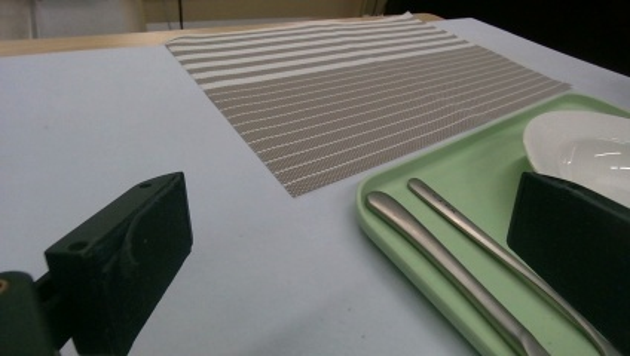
### How far does the camera sit from the white plate at (586, 146)?
A: 6.1 inches
B: 10.3 inches
B

### Is the camera closer to the knife at (445, 260) than to the spot at pixel (31, 67)?
A: No
B: Yes
B

### Tell me how far into the scene the fork at (491, 248) sits, measured from the camera.
A: 2.5 inches
B: 7.5 inches
C: 4.3 inches
B

### I need to know if the spot at pixel (398, 28) is closer than 49 inches to the camera.
A: No
B: Yes
B

